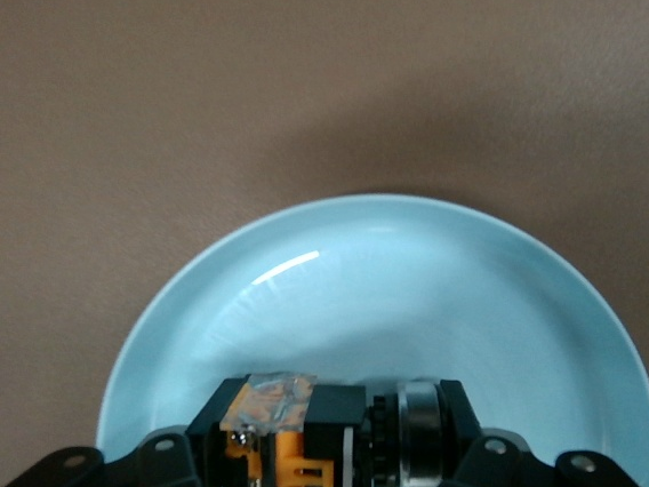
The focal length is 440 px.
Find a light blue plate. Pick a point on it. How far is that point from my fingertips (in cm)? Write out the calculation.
Where the fingertips would meet: pixel (341, 413), depth ≈ 16.4 cm
Light blue plate: pixel (371, 289), depth ≈ 14.8 cm
Forward = object depth - fingertip depth = 14.8 - 16.4 = -1.6 cm
Right of the fingertips ≈ 1.1 cm
Down from the fingertips ≈ -4.8 cm
Straight-line distance = √(forward² + right² + down²) = √((-1.6)² + 1.1² + (-4.8)²) = 5.2 cm
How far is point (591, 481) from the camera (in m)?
0.097
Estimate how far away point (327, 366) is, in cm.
15.3
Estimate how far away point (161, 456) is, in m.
0.107
